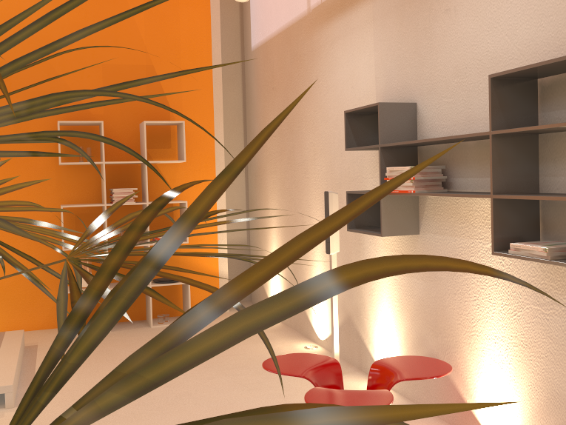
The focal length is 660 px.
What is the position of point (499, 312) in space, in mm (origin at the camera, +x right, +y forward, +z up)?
(1075, 3277, -497)

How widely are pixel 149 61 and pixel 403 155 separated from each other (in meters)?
3.65

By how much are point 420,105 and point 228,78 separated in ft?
13.0

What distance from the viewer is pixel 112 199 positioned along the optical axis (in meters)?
6.37

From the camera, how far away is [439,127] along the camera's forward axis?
12.1 ft

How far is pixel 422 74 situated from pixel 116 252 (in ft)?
10.7

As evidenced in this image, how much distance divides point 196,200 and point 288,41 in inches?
211

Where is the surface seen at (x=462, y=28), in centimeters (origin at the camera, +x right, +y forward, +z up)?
(94, 345, 97)

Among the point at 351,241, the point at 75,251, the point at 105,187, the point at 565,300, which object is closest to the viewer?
the point at 75,251

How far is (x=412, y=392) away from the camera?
13.5 ft

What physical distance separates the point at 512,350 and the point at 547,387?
262 mm

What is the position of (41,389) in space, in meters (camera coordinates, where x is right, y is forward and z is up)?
(-0.27, 0.74, -0.20)

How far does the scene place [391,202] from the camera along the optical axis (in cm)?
388

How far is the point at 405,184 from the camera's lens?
3.59 metres

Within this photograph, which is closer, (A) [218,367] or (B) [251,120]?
(A) [218,367]

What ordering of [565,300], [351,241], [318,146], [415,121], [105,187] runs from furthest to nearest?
[105,187] > [318,146] > [351,241] > [415,121] > [565,300]

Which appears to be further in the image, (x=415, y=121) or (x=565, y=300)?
(x=415, y=121)

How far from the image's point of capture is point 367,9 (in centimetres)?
445

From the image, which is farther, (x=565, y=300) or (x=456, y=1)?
(x=456, y=1)

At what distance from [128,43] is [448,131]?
4.05m

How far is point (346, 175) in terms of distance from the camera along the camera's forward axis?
490 centimetres

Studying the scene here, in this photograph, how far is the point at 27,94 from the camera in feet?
20.6

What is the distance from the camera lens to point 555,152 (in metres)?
2.86
